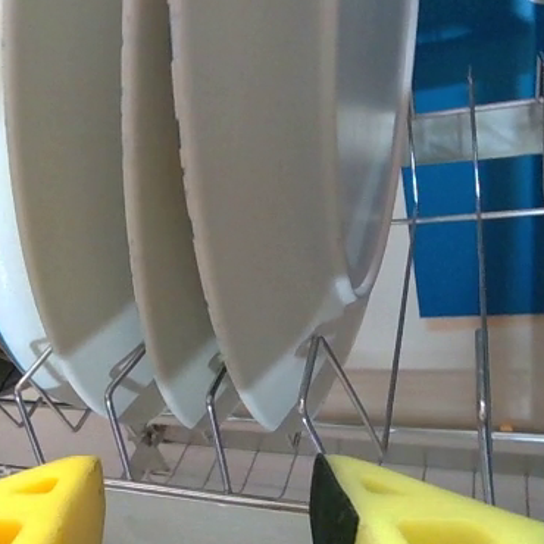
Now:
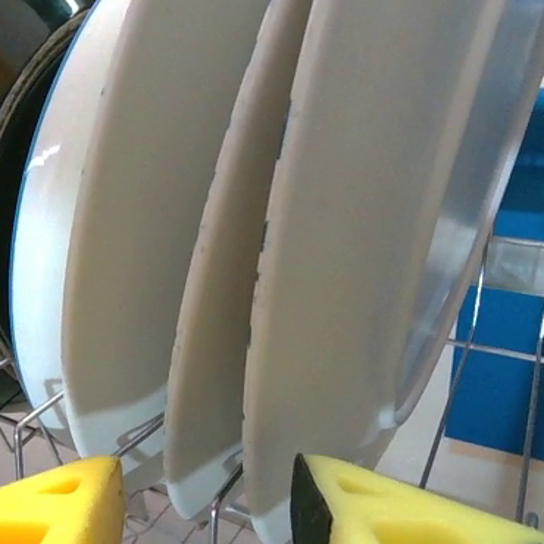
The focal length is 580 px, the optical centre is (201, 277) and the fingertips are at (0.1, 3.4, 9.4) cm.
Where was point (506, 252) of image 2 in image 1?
[431, 127]
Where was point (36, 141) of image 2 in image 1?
out of view
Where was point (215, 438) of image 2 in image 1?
[193, 339]
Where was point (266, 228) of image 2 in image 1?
[179, 126]
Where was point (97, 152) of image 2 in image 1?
[13, 100]
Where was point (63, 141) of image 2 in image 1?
out of view
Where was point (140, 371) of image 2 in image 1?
[111, 298]
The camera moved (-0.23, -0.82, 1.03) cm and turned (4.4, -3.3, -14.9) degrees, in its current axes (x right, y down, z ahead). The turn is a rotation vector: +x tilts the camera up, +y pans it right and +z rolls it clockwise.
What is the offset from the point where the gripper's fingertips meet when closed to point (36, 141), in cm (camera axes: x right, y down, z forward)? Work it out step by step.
Match in image 1: out of view, so can't triangulate
Depth ≈ 13.8 cm
Right of the camera = (x − centre x) × depth ÷ focal length = (36 − 201) × 13.8 ÷ 580 = -3.9 cm
Down from the camera = (y − centre y) × depth ÷ focal length = (141 − 277) × 13.8 ÷ 580 = -3.2 cm
Offset = (right, down, depth) − fingertips = (-3.9, -3.2, 13.8) − (0.1, 3.4, 9.4) = (-4.0, -6.6, 4.4) cm
If I closed now, would that point be between the fingertips? no
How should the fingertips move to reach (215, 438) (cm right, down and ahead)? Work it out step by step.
Match in image 1: (193, 339)
Lens distortion: small
With the camera's turn undone = (193, 339) rotated by (-4.4, 3.3, 14.9) degrees = (204, 384)
Shift in y = 384 − 438 = -54 px
Pixels from centre = 384 − 277 = 107 px
Depth = (focal length × move down − pixels from centre × move ahead) ÷ shift = (580 × (-0.82) − 107 × 1.03) ÷ (-54) = (-475.6 − 110.21) ÷ (-54) = -585.81 ÷ (-54) = 10.8 cm
Right of the camera = (x − centre x) × depth ÷ focal length = (215 − 201) × 10.8 ÷ 580 = 0.3 cm
Down from the camera = (y − centre y) × depth ÷ focal length = (438 − 277) × 10.8 ÷ 580 = 3.0 cm
Offset = (right, down, depth) − fingertips = (0.3, 3.0, 10.8) − (0.1, 3.4, 9.4) = (0.2, -0.4, 1.4) cm
If I closed now, would that point be between the fingertips? maybe
